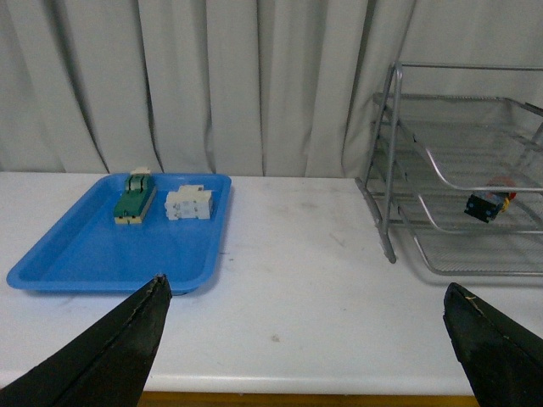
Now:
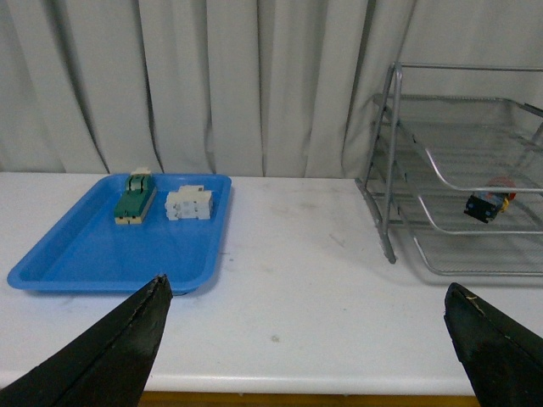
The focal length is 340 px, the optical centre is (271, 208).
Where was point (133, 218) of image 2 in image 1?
[133, 218]
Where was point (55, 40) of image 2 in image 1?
[54, 39]
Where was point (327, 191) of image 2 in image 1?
[328, 190]
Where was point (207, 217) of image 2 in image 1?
[207, 217]
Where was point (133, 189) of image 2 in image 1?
[133, 189]
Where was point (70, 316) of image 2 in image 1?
[70, 316]
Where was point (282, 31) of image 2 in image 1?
[282, 31]
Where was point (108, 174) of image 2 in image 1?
[107, 173]
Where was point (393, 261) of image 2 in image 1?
[393, 261]
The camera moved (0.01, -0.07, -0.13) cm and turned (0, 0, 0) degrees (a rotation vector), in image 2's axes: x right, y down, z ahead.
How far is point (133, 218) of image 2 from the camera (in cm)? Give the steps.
Match in image 1: (133, 218)
Lens distortion: small
With the camera's turn undone = (133, 218) rotated by (0, 0, 0) degrees = (133, 218)
Shift in x = 133 - 133 = 0 px, too small to triangulate
Depth by eye ~ 58.9 cm
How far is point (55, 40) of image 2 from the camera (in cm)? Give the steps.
Match in image 1: (54, 39)
Lens distortion: small
With the camera's turn undone = (54, 39) rotated by (0, 0, 0) degrees = (54, 39)
Shift in x = 54 - 55 = -1 px, too small to triangulate
Depth by eye ~ 60.2 cm
